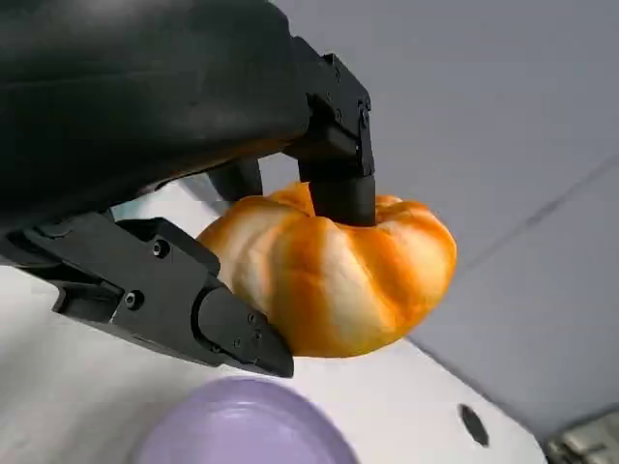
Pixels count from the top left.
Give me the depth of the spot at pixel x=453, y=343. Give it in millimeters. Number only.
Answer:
521
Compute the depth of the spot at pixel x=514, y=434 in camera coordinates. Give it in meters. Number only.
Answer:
0.54
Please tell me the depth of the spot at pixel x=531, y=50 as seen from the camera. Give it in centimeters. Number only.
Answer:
34
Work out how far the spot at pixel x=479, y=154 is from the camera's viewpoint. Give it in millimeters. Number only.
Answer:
392
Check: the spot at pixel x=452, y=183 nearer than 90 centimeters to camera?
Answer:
Yes.
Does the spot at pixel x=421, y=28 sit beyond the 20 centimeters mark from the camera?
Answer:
Yes.
